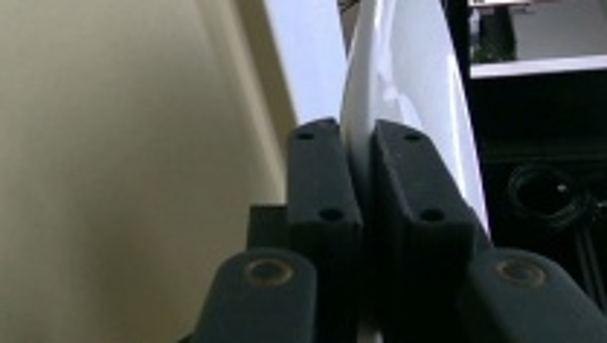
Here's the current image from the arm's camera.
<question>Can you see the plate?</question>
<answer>yes</answer>
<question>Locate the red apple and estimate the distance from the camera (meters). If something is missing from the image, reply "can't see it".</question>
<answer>can't see it</answer>
